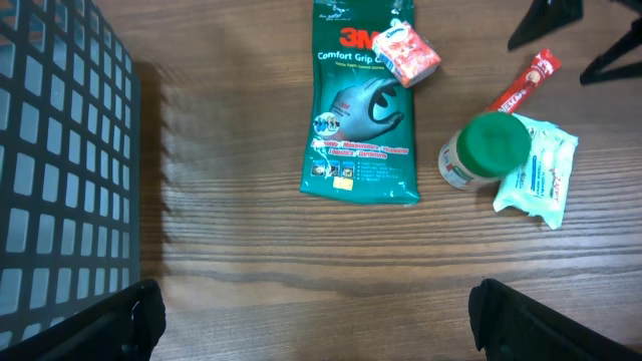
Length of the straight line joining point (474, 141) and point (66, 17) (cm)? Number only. 37.8
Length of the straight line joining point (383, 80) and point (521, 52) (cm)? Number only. 20.3
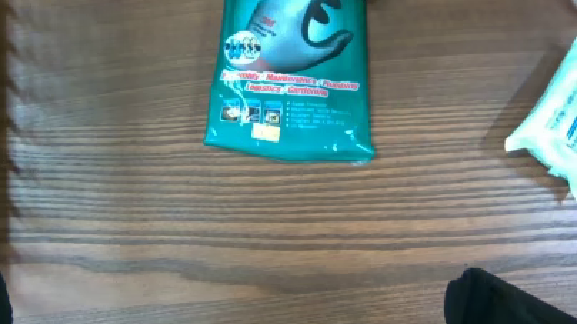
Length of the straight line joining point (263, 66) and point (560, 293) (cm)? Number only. 29.9
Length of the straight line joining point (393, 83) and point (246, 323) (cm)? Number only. 23.7
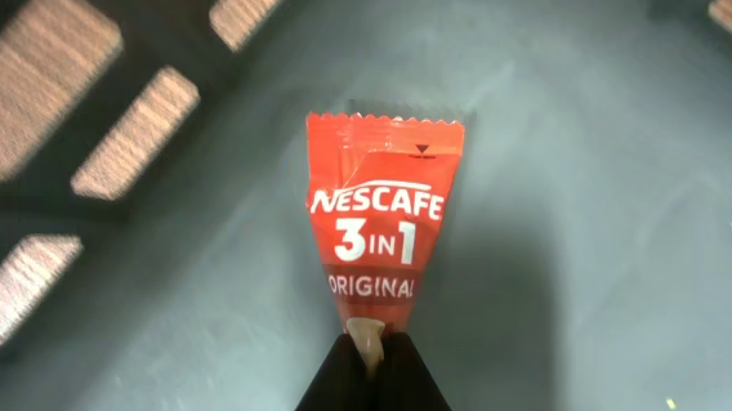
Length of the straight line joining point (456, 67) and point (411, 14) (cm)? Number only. 1.7
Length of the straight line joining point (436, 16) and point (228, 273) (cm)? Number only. 8.0
